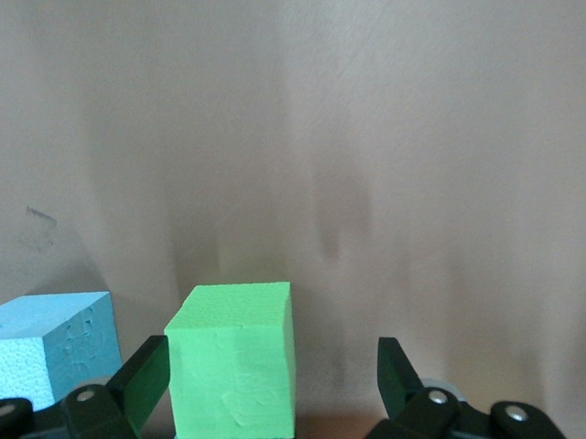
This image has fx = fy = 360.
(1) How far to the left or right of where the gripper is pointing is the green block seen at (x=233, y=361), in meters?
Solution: 0.019m left
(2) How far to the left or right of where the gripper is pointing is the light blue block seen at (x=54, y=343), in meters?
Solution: 0.112m left
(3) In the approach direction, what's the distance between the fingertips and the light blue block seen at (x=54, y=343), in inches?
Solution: about 0.5in
